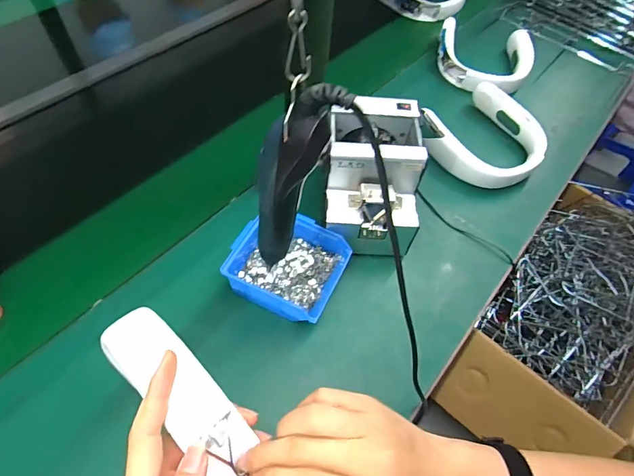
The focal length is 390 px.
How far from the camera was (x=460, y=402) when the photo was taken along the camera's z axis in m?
1.077

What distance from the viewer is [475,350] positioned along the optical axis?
1059 mm

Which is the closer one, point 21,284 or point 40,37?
point 21,284

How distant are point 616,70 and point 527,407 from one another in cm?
82.9

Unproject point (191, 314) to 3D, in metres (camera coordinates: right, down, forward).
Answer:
(-0.177, 0.107, 0.551)

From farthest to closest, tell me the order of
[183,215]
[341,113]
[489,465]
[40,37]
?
[40,37] > [183,215] > [341,113] > [489,465]

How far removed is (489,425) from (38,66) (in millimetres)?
1589

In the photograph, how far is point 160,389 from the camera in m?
0.263

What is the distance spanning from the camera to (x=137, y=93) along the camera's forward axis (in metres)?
1.381

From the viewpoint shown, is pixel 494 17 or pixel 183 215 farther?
pixel 494 17

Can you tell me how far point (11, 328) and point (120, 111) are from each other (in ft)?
3.451

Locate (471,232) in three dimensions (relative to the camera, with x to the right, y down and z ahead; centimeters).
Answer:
(25.2, -0.8, 63.7)

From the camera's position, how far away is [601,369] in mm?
1093

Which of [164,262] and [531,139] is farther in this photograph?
[531,139]

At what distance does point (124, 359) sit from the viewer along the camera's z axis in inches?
11.74

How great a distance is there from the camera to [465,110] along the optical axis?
819 millimetres

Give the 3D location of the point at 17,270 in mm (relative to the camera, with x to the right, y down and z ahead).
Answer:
(-422, 46, 551)

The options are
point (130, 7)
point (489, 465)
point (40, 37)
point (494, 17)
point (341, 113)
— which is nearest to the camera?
point (489, 465)

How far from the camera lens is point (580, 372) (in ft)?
3.586

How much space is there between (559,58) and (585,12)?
192mm

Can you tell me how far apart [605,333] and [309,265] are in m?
1.071

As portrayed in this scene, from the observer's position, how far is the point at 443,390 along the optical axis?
1095 millimetres

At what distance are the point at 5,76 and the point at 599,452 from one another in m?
1.780
